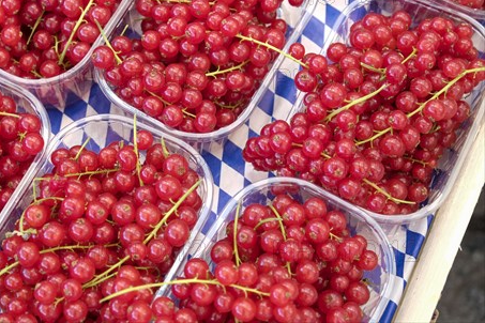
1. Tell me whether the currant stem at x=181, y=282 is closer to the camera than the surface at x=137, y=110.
Yes.
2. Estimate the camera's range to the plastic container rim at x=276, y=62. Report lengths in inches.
Looks like 20.1 in.
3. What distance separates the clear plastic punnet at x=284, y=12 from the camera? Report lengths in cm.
54.8 cm from the camera.
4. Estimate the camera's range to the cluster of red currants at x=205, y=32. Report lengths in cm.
Around 49.0 cm.
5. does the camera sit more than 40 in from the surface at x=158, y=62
No.
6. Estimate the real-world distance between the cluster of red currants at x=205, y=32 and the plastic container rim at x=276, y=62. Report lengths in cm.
roughly 4.4 cm
